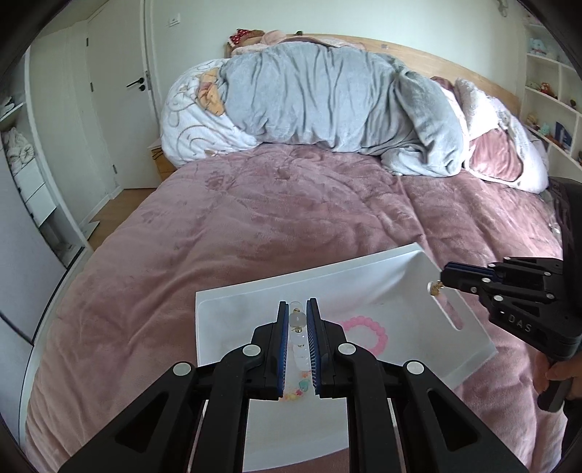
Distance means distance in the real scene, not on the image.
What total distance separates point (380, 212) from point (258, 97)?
50.0 cm

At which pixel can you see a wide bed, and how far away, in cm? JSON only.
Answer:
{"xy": [291, 218], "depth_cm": 46.1}

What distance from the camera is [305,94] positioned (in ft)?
1.884

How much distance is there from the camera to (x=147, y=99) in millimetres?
1093

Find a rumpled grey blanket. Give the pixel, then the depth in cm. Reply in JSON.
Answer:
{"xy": [327, 106], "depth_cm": 59.7}

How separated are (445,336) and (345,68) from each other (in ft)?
2.535

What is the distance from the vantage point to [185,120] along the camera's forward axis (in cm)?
57.1

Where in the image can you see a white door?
(120,102)

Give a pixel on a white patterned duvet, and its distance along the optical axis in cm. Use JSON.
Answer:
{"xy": [189, 120], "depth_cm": 57.2}

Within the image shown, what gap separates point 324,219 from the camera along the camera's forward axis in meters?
0.463

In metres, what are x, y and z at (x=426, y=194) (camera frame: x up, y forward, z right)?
(0.153, 0.508, 0.355)

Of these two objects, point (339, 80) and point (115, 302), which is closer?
point (115, 302)

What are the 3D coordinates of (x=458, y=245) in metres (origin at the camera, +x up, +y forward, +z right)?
(0.012, 0.370, 0.341)

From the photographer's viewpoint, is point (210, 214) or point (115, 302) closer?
point (115, 302)

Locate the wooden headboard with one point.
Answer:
[448, 68]

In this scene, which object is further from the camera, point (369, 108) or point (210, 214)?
point (369, 108)

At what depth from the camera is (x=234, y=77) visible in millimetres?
535

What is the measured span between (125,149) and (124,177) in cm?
35.4

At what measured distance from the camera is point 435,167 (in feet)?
1.812

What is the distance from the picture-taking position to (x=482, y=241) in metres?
0.370

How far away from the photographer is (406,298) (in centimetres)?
31.2

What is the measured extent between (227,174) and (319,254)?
376 millimetres
